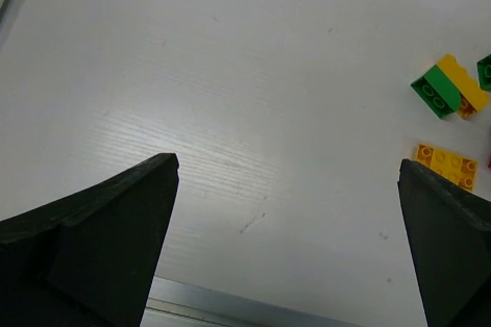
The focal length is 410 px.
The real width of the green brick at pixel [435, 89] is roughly 0.047 m.
